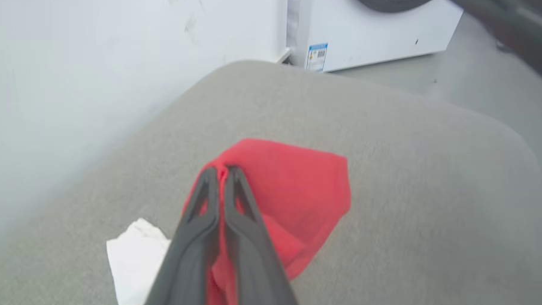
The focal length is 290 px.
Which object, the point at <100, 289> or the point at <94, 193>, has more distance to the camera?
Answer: The point at <94, 193>
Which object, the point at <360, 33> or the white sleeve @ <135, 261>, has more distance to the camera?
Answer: The point at <360, 33>
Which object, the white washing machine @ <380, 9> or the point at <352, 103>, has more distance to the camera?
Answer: The white washing machine @ <380, 9>
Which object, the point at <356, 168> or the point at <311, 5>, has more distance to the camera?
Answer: The point at <311, 5>
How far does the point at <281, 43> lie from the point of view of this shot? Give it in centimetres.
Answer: Around 112.2 cm
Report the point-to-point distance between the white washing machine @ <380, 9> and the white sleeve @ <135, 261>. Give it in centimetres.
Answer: Around 116.2 cm
